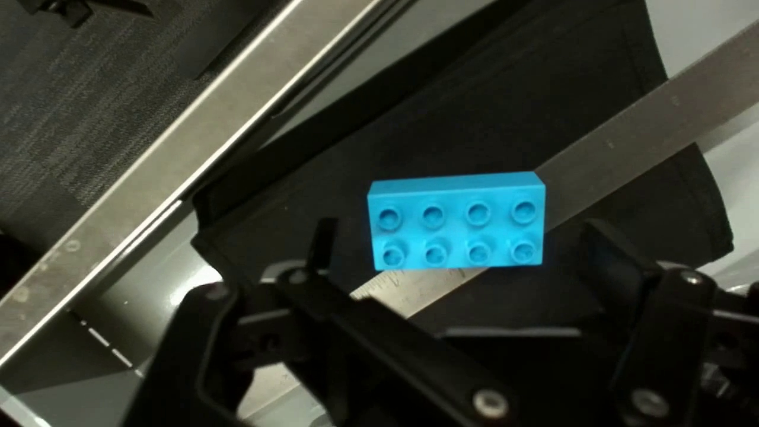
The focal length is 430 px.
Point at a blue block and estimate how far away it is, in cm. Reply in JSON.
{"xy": [457, 228], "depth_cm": 15.4}
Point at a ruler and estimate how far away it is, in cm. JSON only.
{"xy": [651, 130], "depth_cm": 14.8}
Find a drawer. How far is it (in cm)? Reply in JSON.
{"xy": [178, 155], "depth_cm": 18.8}
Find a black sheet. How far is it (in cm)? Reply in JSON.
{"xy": [475, 118], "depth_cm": 19.6}
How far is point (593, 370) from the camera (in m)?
0.085
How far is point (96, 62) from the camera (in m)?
1.051
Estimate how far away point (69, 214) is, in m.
1.173
